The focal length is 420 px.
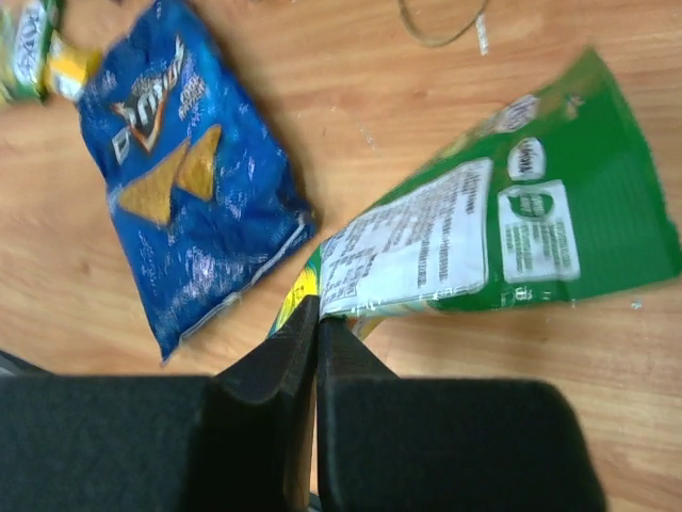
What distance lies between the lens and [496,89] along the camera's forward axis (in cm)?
23.6

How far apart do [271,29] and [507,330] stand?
0.936 feet

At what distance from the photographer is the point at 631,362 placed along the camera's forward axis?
0.19 metres

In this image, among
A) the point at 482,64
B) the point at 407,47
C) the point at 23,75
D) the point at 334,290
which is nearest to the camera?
the point at 334,290

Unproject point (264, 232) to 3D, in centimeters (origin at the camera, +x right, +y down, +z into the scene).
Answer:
(-5.1, -1.5, 28.9)

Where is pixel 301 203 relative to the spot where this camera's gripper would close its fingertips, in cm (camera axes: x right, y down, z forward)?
(-1.8, -5.3, 12.9)

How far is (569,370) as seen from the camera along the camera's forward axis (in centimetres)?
20.4

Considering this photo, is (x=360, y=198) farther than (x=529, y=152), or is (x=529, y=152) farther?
(x=360, y=198)

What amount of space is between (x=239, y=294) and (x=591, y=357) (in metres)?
0.22

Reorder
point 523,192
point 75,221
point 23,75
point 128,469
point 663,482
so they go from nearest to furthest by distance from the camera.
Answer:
1. point 128,469
2. point 523,192
3. point 663,482
4. point 75,221
5. point 23,75

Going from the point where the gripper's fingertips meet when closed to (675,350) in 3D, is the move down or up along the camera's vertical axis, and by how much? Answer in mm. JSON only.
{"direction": "down", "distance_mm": 24}

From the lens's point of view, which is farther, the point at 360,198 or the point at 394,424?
the point at 360,198

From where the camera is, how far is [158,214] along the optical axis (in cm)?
30.5

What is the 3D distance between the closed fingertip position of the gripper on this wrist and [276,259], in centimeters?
14.0

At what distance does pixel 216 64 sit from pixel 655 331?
1.053 feet

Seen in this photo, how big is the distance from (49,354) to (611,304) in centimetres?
51.4

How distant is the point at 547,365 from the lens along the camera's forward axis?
209mm

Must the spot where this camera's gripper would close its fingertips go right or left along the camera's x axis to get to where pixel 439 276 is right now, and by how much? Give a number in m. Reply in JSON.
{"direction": "right", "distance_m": 0.030}

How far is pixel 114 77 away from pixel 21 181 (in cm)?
23.2

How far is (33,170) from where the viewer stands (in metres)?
0.51

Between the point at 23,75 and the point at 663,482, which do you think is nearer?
the point at 663,482

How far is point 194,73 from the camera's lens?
32.6 centimetres

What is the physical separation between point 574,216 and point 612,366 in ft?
0.48

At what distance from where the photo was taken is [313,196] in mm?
292

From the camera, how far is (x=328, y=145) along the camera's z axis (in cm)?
29.0

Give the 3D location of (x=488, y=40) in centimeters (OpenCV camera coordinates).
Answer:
(8.8, -12.5, 24.1)

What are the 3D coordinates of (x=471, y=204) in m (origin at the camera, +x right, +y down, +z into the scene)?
(0.034, -0.012, 0.105)
